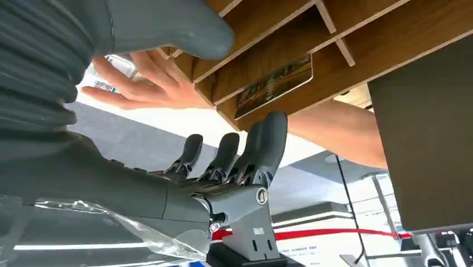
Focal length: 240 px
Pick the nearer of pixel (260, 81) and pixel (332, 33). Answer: pixel (332, 33)
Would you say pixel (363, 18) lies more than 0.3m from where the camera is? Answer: No
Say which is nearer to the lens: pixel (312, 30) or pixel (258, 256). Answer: pixel (312, 30)
